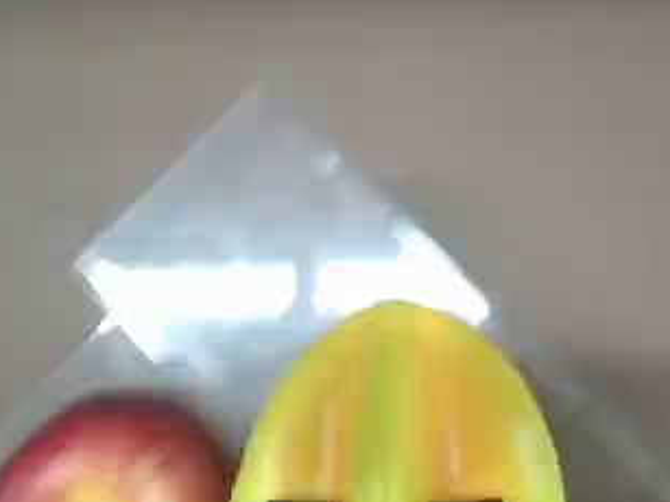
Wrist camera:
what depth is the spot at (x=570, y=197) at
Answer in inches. 14.4in
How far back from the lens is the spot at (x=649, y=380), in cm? 35.3cm
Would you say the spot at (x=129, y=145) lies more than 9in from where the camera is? Yes
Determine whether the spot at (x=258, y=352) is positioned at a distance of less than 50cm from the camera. Yes
